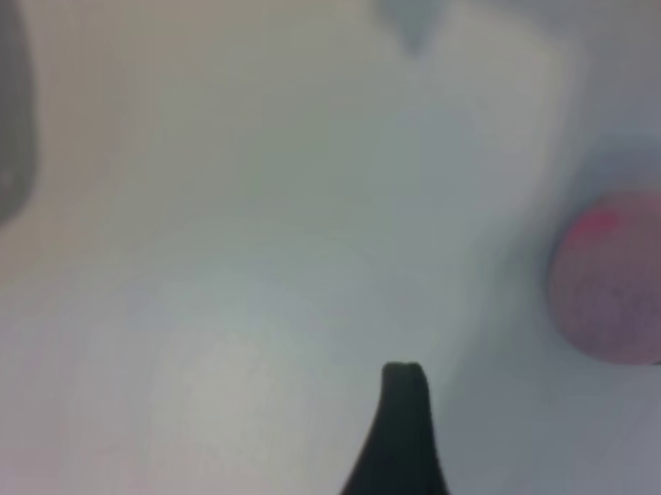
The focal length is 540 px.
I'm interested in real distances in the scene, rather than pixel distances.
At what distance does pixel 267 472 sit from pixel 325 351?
7.4 cm

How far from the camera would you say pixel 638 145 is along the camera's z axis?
275 millimetres

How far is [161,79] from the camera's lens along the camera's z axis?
0.870 ft

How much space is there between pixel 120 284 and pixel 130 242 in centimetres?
2.3

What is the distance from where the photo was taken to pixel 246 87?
267mm

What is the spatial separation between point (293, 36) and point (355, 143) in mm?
60

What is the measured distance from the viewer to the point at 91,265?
279mm

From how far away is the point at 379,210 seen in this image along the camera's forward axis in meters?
0.278

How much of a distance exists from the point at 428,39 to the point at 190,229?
0.498 feet

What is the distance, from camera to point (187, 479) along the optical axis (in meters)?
0.297

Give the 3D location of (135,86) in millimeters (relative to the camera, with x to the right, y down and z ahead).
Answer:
(-95, -79, 265)

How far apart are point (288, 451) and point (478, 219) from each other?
0.525 feet

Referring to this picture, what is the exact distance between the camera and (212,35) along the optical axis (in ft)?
0.861

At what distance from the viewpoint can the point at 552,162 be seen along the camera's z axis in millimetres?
276

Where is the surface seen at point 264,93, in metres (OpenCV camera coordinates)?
(-0.033, -0.077, 0.267)

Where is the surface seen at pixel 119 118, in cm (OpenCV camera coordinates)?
(-10.4, -6.4, 26.7)

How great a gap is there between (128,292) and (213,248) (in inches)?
1.95

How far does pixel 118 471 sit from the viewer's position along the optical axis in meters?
0.295
